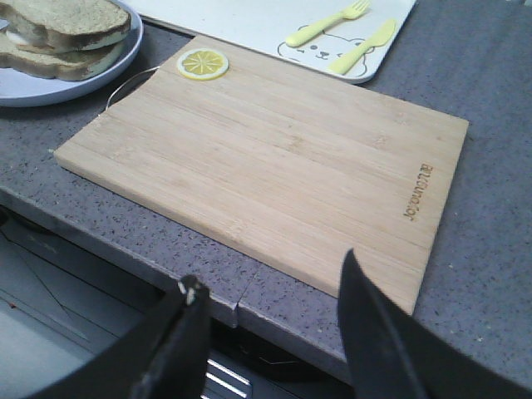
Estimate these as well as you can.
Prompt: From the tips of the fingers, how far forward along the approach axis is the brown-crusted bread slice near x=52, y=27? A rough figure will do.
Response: 14in

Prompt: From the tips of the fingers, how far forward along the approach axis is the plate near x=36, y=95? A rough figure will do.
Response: 12in

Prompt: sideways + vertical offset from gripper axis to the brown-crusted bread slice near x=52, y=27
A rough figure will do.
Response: left by 9in / up by 3in

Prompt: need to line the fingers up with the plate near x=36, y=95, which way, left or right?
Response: left

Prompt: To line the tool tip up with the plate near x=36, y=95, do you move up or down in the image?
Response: up

